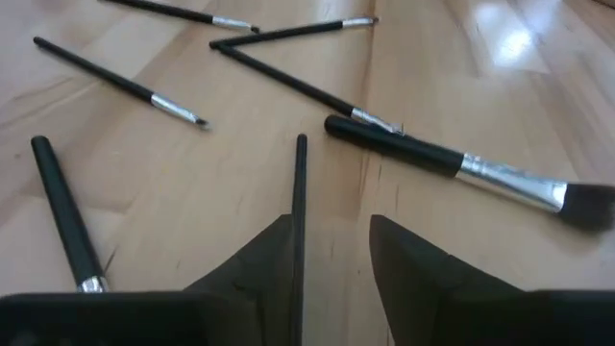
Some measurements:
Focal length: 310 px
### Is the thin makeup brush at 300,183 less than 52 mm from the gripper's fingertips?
yes

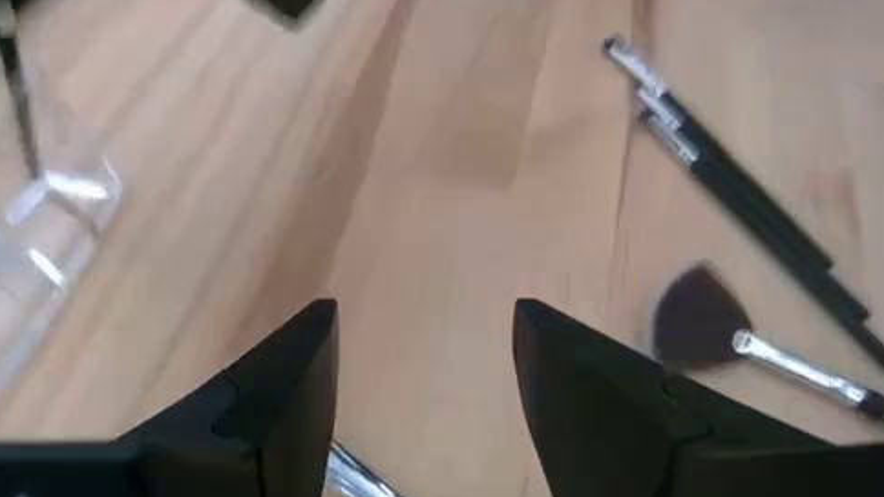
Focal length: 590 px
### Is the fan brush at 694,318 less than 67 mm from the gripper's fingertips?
no

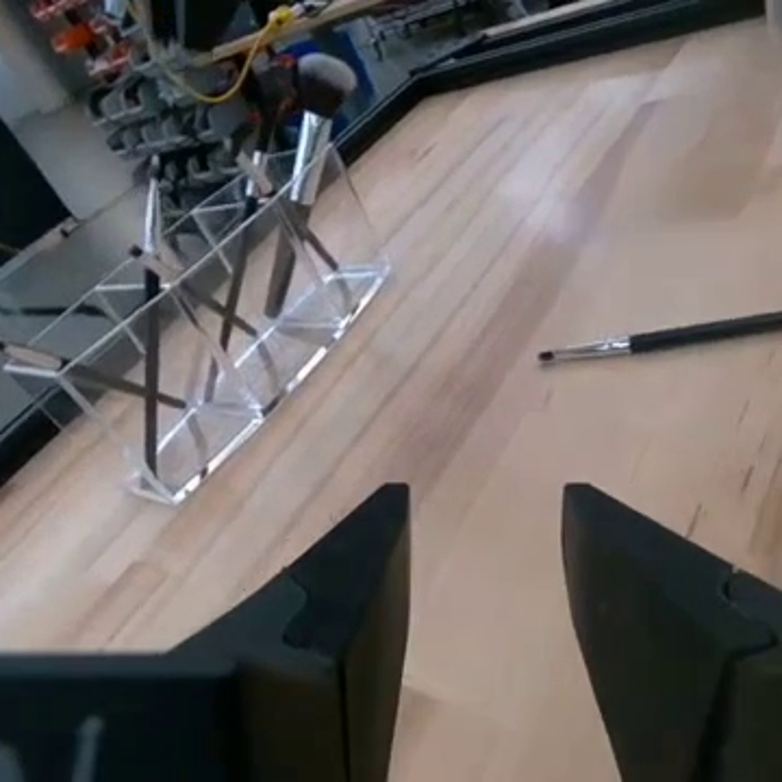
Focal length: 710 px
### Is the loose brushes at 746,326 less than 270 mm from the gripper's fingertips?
yes

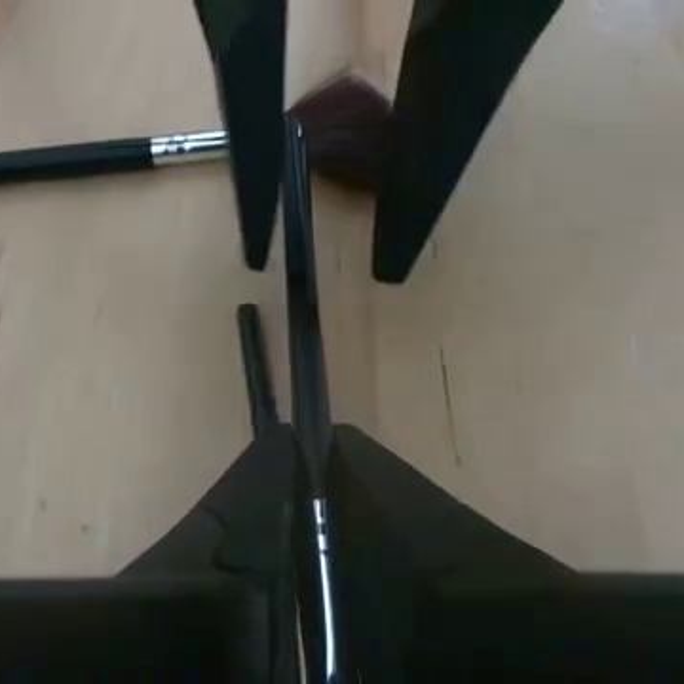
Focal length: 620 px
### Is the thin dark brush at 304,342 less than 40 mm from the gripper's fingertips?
yes

